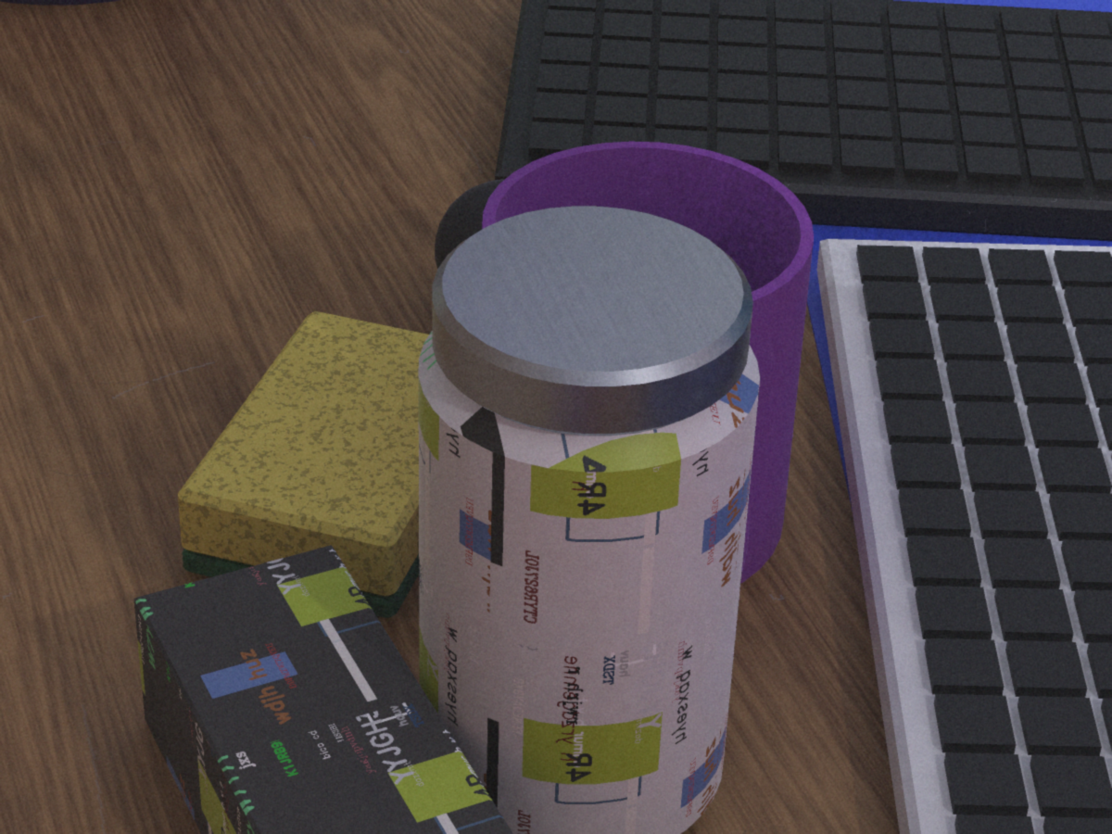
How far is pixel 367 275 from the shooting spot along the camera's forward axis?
73.0 centimetres

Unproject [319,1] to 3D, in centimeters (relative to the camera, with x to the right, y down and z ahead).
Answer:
(-8.3, -14.5, 87.0)

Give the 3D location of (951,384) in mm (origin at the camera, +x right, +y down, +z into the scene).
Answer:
(105, -9, 665)

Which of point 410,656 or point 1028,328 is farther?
point 1028,328

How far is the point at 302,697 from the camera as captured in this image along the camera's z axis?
1.731 feet

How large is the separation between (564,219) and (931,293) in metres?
0.219

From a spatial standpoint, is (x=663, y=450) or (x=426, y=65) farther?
(x=426, y=65)

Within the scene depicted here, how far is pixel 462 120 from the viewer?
0.806 m

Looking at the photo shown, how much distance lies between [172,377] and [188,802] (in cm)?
16.8

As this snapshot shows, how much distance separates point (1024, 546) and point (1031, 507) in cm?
1.6

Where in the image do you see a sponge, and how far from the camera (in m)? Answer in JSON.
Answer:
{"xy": [319, 462], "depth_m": 0.615}

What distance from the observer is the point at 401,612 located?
0.609 metres

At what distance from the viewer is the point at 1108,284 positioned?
706 mm

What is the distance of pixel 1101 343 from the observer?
68.0 centimetres

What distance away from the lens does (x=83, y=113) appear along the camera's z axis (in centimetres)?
80.2

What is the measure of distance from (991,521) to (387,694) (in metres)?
0.170

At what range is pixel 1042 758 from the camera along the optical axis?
0.548 metres

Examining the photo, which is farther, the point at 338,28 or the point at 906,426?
the point at 338,28
